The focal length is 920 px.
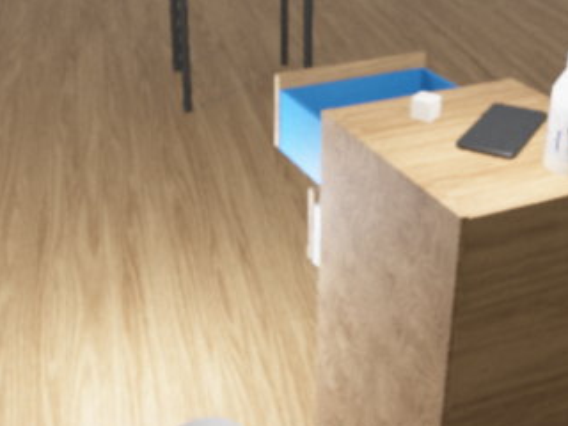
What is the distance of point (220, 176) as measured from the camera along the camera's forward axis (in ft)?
8.07

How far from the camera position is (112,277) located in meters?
2.02

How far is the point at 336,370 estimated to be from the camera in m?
1.25

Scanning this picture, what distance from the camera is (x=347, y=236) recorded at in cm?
113.4

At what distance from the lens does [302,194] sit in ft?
7.77

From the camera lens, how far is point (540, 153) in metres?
1.02

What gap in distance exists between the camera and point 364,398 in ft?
3.88

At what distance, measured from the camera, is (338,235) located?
115.7 centimetres

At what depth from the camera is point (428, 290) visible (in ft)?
3.19
